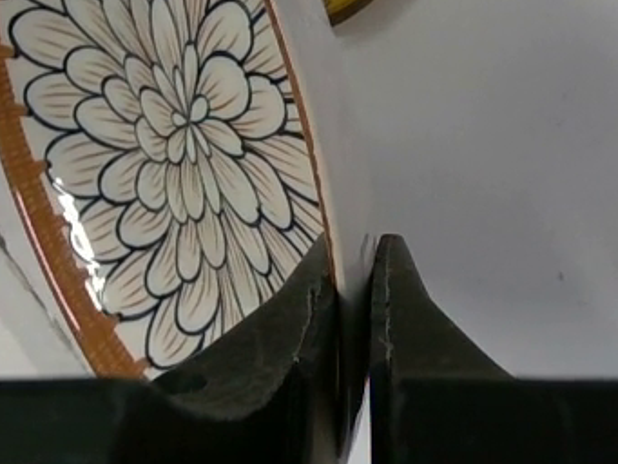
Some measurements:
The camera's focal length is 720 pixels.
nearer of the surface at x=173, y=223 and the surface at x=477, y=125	the surface at x=173, y=223
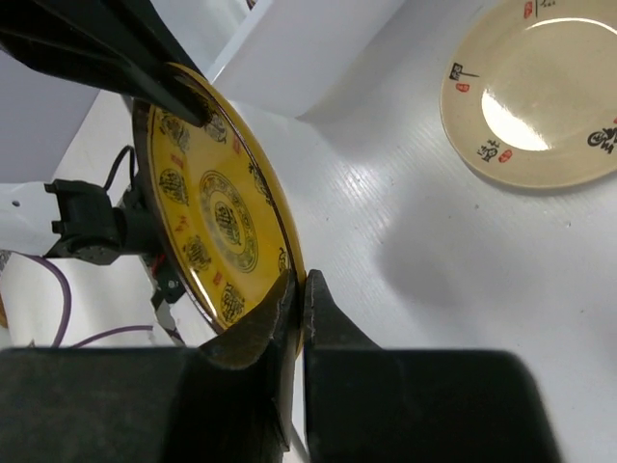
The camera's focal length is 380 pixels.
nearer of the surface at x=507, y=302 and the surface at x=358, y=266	the surface at x=507, y=302
